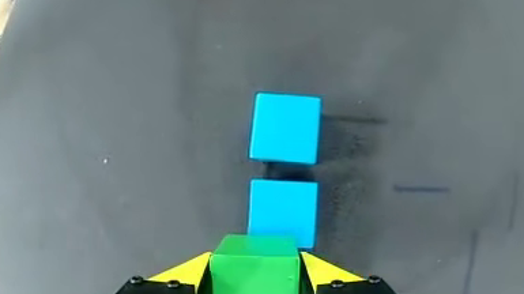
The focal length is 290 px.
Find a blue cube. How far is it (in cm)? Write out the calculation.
Location: (286, 127)
Opposite edges: (282, 161), (288, 94)
Size in the image = sqrt((288 - 282)^2 + (161 - 94)^2) = 67 px
True size ≈ 3.0 cm
Distance from the camera = focal length * true size / size in the image = 290 * 3.0 / 67 = 13.0 cm
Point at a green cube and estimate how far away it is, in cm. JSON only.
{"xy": [255, 270], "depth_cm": 9.0}
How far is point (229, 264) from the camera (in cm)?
9.0
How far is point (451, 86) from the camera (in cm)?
14.7
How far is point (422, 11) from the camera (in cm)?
15.3
